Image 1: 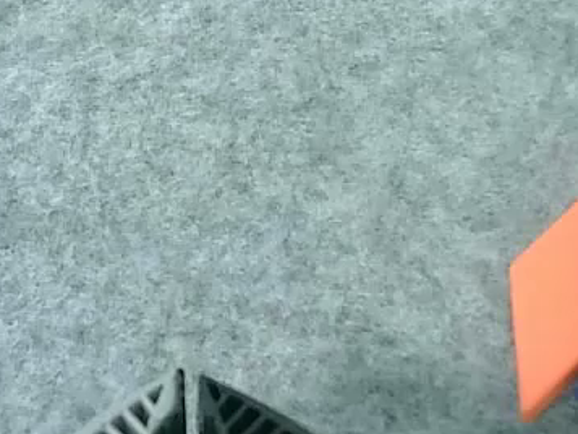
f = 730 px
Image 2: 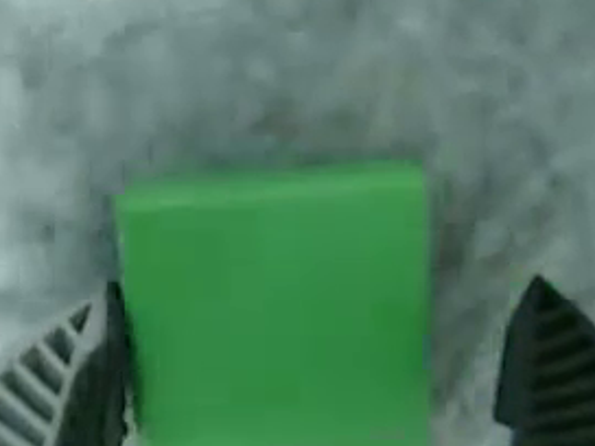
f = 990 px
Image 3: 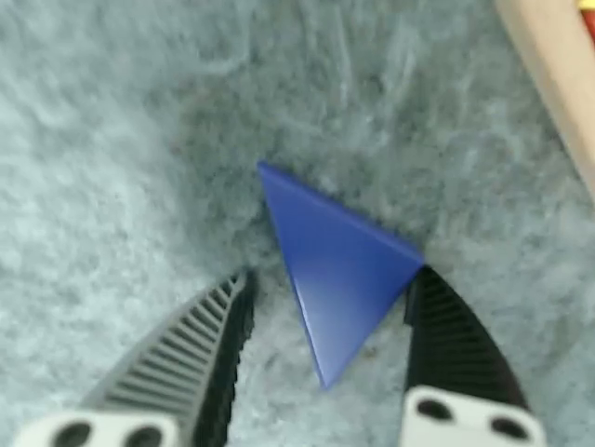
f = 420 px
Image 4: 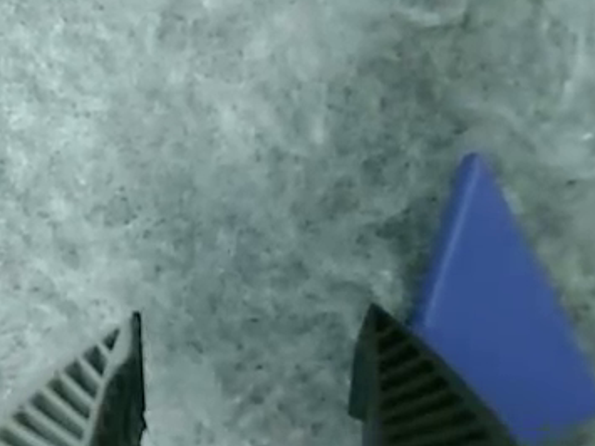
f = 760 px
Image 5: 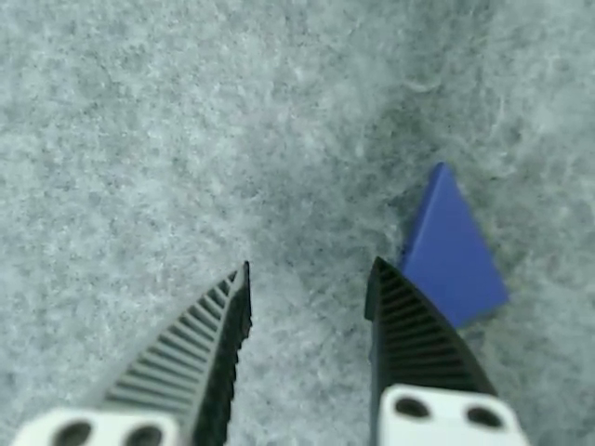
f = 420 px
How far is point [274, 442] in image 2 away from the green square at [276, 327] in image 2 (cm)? 1.4 centimeters.
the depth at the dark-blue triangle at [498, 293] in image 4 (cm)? 12.9 centimeters.
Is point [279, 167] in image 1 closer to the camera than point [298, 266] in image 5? No.
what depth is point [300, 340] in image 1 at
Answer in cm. 18.0 centimeters.
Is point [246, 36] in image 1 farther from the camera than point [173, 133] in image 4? Yes.
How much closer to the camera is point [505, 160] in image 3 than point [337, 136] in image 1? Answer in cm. 9.6 centimeters.
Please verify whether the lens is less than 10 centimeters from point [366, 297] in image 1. No.
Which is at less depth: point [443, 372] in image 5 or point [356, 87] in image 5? Point [443, 372] in image 5.
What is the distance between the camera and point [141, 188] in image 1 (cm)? 20.6 centimeters.
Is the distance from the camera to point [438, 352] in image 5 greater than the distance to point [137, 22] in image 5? No.
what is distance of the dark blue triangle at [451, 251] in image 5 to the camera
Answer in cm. 13.0 centimeters.
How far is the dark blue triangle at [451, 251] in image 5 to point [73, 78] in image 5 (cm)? 13.5 centimeters.
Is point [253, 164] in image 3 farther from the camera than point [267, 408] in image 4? No.
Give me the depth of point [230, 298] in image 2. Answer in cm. 10.9 centimeters.
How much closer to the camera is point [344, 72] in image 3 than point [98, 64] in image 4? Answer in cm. 3.8 centimeters.
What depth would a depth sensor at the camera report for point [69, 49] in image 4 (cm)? 13.5 centimeters.
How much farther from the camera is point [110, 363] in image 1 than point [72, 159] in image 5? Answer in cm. 4.3 centimeters.
